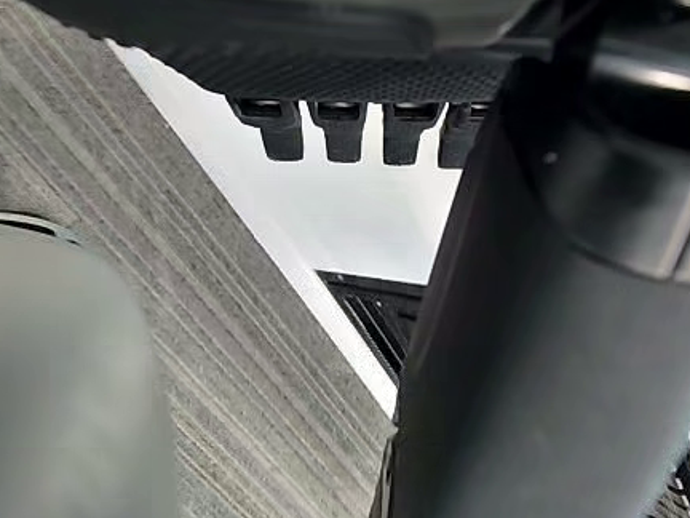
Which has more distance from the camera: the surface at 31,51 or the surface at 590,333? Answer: surface at 31,51
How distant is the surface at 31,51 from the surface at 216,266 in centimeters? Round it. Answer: 31
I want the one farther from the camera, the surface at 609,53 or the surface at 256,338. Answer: surface at 256,338
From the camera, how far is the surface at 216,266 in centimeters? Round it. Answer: 67
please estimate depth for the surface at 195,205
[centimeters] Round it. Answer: 64
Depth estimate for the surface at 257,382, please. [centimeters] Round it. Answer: 71
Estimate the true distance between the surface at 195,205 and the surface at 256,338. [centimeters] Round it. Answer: 21
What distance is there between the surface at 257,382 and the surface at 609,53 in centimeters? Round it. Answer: 71
